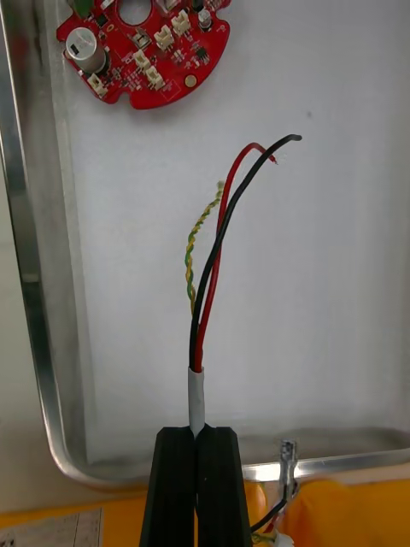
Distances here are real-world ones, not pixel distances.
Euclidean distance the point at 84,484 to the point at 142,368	76 millimetres
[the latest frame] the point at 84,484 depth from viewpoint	205 millimetres
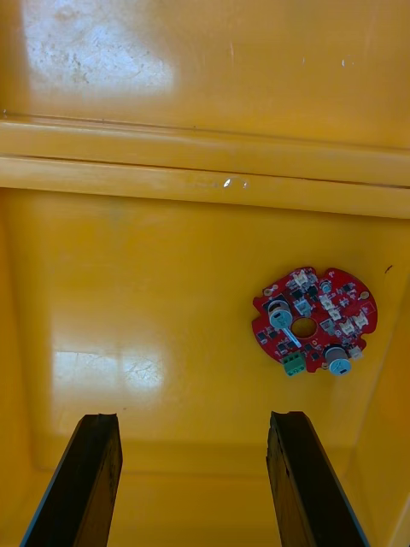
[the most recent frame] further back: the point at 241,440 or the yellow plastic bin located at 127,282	the point at 241,440
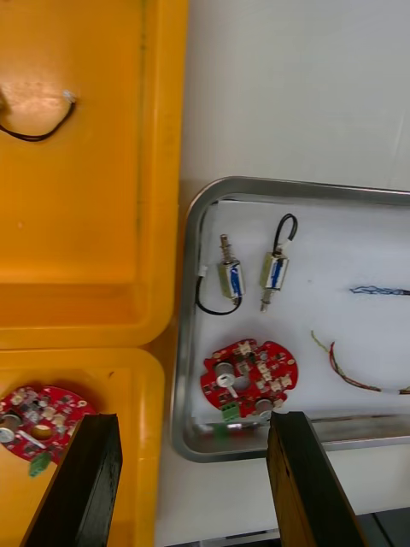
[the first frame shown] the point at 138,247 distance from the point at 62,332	68 millimetres
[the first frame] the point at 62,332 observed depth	200 millimetres
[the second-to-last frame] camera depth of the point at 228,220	236 millimetres
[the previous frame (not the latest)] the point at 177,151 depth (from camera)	165 millimetres
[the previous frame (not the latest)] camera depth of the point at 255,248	243 millimetres
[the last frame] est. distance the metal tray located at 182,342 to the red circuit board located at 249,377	83 millimetres
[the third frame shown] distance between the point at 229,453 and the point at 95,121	305 millimetres
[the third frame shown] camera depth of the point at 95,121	237 millimetres
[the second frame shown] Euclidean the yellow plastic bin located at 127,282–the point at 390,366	222 millimetres
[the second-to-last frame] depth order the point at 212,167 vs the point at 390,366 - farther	the point at 390,366
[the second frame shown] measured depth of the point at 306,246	243 millimetres
